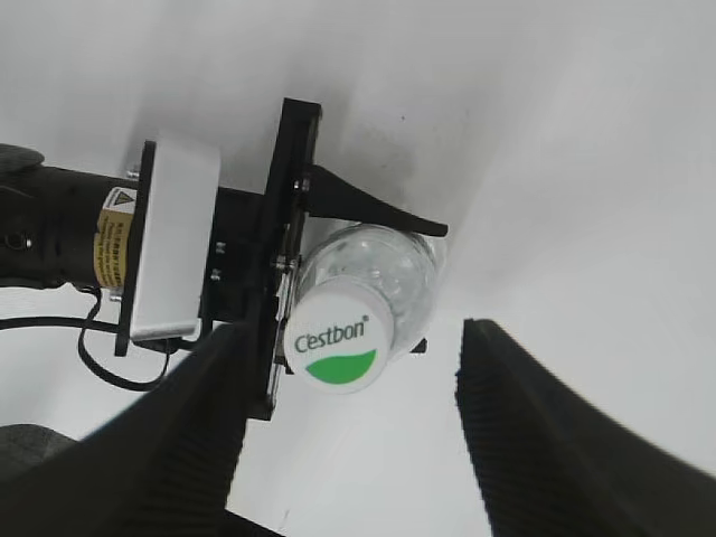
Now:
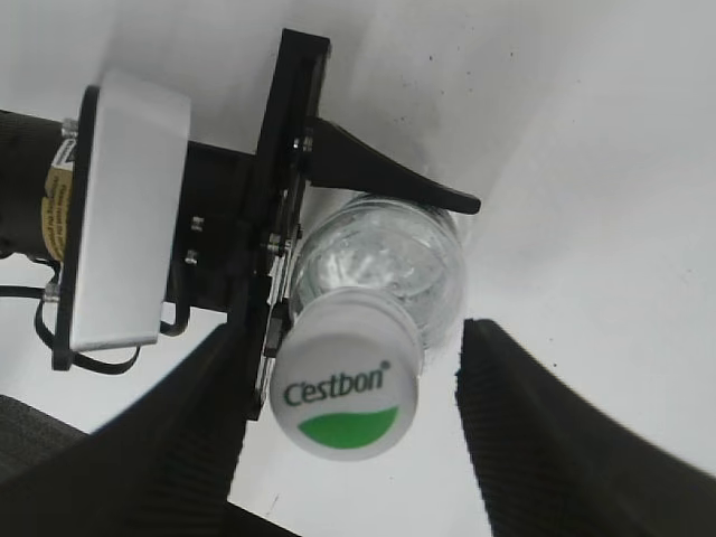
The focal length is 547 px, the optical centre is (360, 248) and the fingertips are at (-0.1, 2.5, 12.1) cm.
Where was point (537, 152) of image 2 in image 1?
[497, 190]
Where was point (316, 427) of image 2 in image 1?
[317, 368]
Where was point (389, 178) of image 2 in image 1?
[373, 210]
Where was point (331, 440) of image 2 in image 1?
[328, 377]
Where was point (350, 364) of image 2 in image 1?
[341, 318]
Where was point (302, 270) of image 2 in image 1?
[305, 277]
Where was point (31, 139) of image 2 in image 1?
[86, 188]
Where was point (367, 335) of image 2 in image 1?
[354, 297]
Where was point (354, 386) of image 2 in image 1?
[344, 335]
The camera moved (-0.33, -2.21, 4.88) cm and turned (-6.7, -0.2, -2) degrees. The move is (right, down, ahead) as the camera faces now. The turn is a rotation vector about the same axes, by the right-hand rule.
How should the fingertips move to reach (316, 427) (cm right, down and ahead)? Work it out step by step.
Same point in image 1: (317, 368)
Lens distortion: small
Corrected for the turn = (317, 368) rotated by (6.7, 0.2, 2) degrees = (317, 301)
Parallax in y = 301 − 427 = -126 px
Pixels from centre = 301 − 248 = 53 px
Depth = (focal length × move down − pixels from centre × move ahead) ÷ parallax = (547 × (-2.21) − 53 × 4.88) ÷ (-126) = (-1208.87 − 258.64) ÷ (-126) = -1467.51 ÷ (-126) = 11.6 cm
Right of the camera = (x − centre x) × depth ÷ focal length = (316 − 360) × 11.6 ÷ 547 = -0.9 cm
Down from the camera = (y − centre y) × depth ÷ focal length = (427 − 248) × 11.6 ÷ 547 = 3.8 cm
From the fingertips = (right, down, depth) − fingertips = (-0.9, 3.8, 11.6) − (-0.1, 2.5, 12.1) = (-0.8, 1.3, -0.5) cm
If I closed now, would that point be between the fingertips? maybe
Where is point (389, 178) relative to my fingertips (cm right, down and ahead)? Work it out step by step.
Same point in image 1: (373, 210)
Lens distortion: small
Corrected for the turn = (373, 210) rotated by (6.7, 0.2, 2) degrees = (378, 145)
Parallax in y = 145 − 178 = -33 px
Pixels from centre = 145 − 248 = -103 px
Depth = (focal length × move down − pixels from centre × move ahead) ÷ parallax = (547 × (-2.21) − (-103) × 4.88) ÷ (-33) = (-1208.87 − (-502.64)) ÷ (-33) = -706.23 ÷ (-33) = 21.4 cm
Right of the camera = (x − centre x) × depth ÷ focal length = (389 − 360) × 21.4 ÷ 547 = 1.1 cm
Down from the camera = (y − centre y) × depth ÷ focal length = (178 − 248) × 21.4 ÷ 547 = -2.7 cm
From the fingertips = (right, down, depth) − fingertips = (1.1, -2.7, 21.4) − (-0.1, 2.5, 12.1) = (1.2, -5.2, 9.3) cm
If I closed now, would that point be between the fingertips? no
